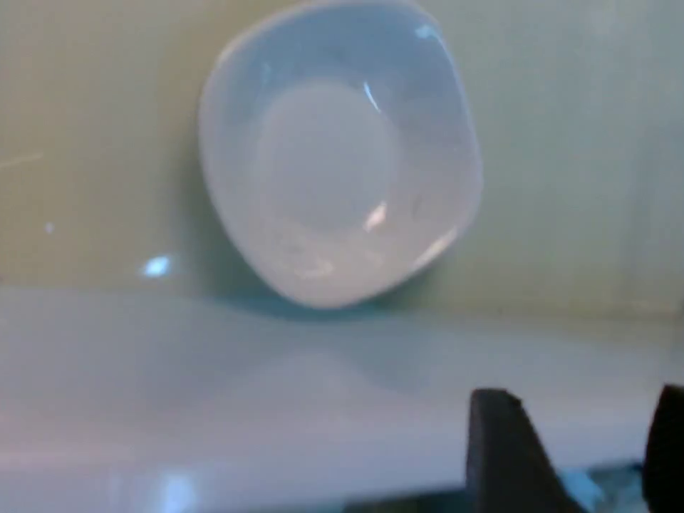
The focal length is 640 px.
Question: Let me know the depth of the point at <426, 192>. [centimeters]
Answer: 29.5 centimeters

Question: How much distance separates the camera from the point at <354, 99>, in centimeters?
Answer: 28.5 centimeters

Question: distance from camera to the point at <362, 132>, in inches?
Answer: 11.4 inches

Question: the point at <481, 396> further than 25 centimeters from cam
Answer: No

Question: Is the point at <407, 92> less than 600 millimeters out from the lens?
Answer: Yes

